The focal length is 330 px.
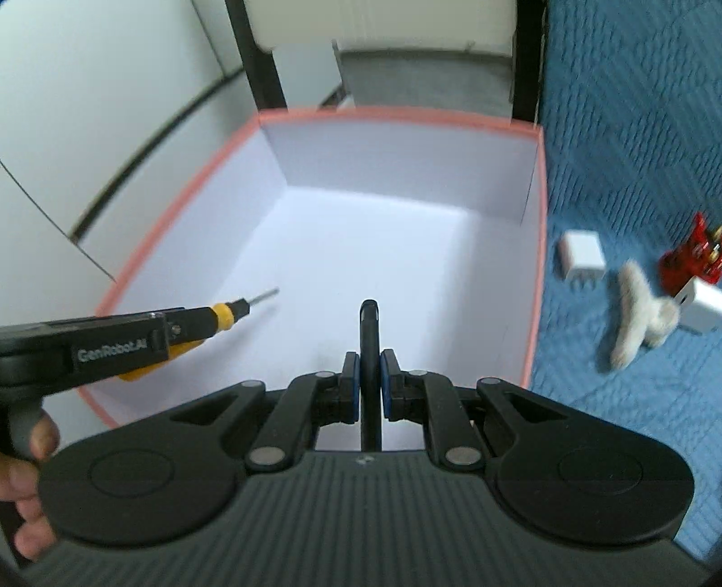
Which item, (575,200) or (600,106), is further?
(575,200)

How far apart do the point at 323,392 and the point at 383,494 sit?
2.05 inches

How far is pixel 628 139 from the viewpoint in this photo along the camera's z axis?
0.214 metres

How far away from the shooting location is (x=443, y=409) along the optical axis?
7.5 cm

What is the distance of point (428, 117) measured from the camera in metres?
0.284

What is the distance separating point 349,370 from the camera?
0.115 m

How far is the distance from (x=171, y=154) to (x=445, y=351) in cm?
47.2

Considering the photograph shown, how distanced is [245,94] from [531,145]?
50.5 cm

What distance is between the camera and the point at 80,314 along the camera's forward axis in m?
0.343

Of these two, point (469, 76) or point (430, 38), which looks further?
point (469, 76)

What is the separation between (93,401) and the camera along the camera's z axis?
17.3 cm

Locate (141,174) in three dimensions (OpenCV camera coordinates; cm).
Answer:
(-32.4, -15.0, 39.5)

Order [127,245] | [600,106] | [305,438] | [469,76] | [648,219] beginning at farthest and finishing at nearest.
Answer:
[469,76]
[127,245]
[648,219]
[600,106]
[305,438]

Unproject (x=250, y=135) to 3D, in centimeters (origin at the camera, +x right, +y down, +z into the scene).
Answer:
(-13.1, -16.6, 34.9)

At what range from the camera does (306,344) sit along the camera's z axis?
30.9cm

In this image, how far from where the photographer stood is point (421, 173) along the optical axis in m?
0.339

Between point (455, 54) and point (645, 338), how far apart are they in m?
1.787

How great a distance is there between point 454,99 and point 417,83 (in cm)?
23.3

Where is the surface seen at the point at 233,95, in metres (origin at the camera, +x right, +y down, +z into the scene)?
(-0.231, -0.323, 0.500)

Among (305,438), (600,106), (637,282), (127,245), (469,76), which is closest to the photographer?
(305,438)

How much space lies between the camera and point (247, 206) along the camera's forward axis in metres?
0.385

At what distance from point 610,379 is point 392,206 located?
0.299 meters

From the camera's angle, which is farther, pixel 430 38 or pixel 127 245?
pixel 127 245
